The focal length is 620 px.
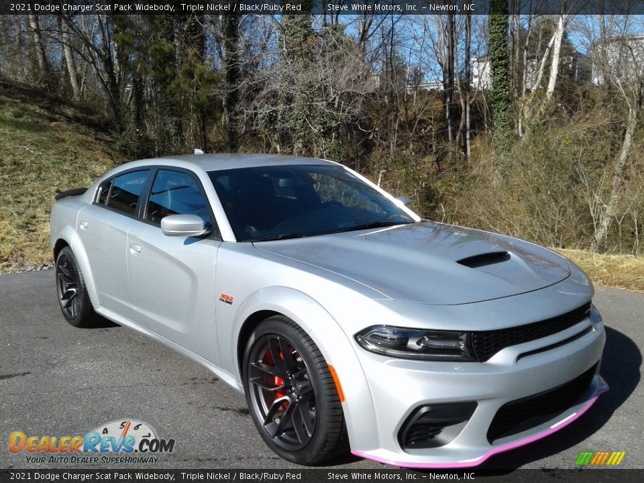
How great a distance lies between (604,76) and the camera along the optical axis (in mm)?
13969

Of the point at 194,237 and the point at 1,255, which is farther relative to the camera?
the point at 1,255

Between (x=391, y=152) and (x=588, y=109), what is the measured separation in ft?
23.3

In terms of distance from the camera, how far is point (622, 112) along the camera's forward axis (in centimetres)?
1309

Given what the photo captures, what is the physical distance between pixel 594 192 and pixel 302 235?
330 inches

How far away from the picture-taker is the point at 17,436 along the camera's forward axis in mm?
3424

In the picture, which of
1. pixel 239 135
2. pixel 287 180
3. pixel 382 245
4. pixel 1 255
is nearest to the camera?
pixel 382 245

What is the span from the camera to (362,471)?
3010 mm

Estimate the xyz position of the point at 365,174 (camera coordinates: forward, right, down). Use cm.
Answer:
(2047, 146, -222)

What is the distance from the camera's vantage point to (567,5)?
2670 centimetres

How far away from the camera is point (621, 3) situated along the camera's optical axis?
21188 mm

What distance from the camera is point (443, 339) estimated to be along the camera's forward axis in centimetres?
269

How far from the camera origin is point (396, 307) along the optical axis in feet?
8.89

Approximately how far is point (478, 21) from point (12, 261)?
27.1 meters

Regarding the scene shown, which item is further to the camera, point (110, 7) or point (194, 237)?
point (110, 7)

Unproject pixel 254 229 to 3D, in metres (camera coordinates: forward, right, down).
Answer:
(3.78, -0.41, -0.08)

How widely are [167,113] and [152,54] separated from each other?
2070 millimetres

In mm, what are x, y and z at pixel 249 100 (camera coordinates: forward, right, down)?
(19984, -2360, -4578)

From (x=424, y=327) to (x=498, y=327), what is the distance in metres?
0.33

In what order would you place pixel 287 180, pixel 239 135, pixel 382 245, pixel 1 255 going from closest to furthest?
pixel 382 245
pixel 287 180
pixel 1 255
pixel 239 135

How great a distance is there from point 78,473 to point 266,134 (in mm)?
17014

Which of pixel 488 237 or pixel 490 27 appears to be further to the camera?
pixel 490 27

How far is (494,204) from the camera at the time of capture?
438 inches
